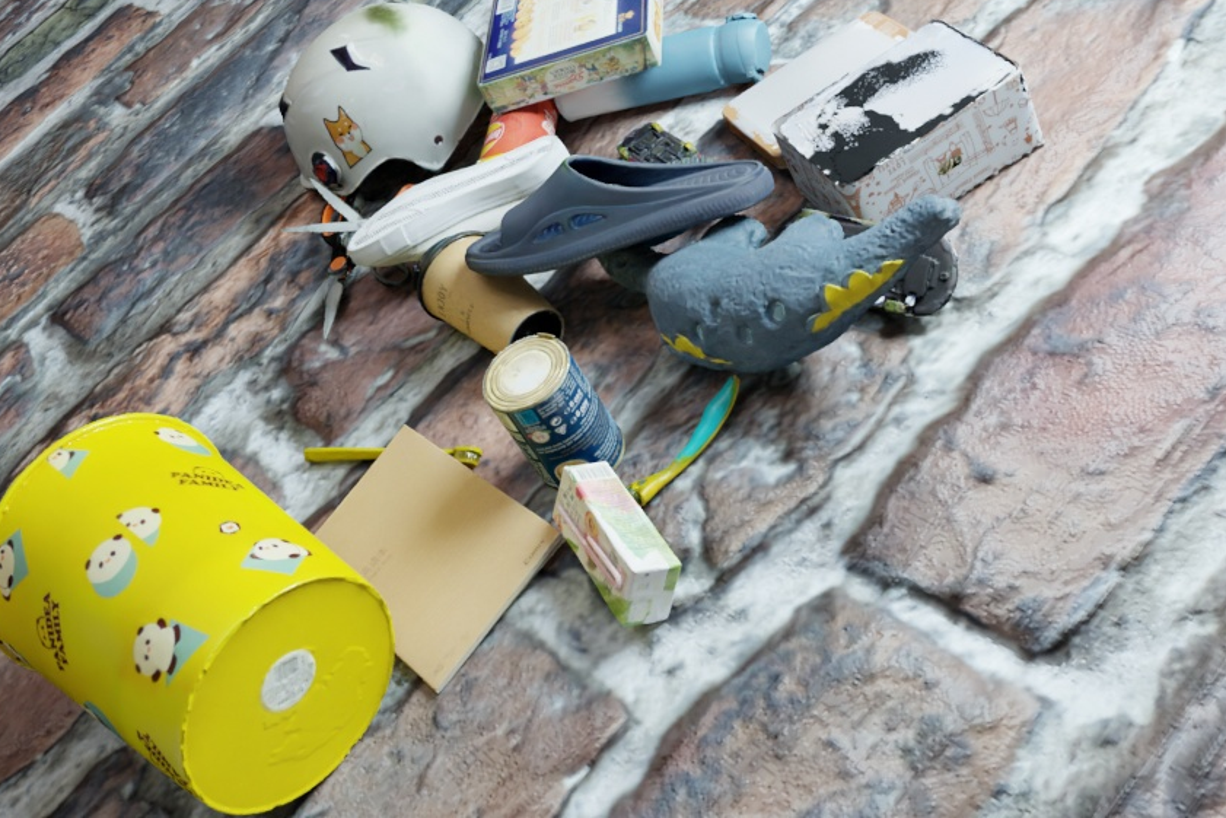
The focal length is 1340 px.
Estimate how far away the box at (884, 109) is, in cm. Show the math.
Edges: (798, 188), (1006, 56)
Physical size across the line of sight ≈ 21.4 cm
Size in pixels = √((1006 - 798)² + (188 - 56)²) = 246 px
Distance = focal length × physical size / size in pixels = 1340 × 21.4 / 246 = 116.6 cm
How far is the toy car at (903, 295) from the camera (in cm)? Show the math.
Edges: (828, 217), (949, 243)
Physical size across the line of sight ≈ 9.6 cm
Size in pixels = √((949 - 828)² + (243 - 217)²) = 124 px
Distance = focal length × physical size / size in pixels = 1340 × 9.6 / 124 = 103.7 cm
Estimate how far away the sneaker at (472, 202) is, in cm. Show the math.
Edges: (346, 245), (569, 155)
Physical size across the line of sight ≈ 23.3 cm
Size in pixels = √((569 - 346)² + (245 - 155)²) = 240 px
Distance = focal length × physical size / size in pixels = 1340 × 23.3 / 240 = 130.1 cm
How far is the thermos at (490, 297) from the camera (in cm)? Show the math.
Edges: (450, 237), (559, 338)
Physical size across the line of sight ≈ 13.3 cm
Size in pixels = √((559 - 450)² + (338 - 237)²) = 149 px
Distance = focal length × physical size / size in pixels = 1340 × 13.3 / 149 = 119.6 cm
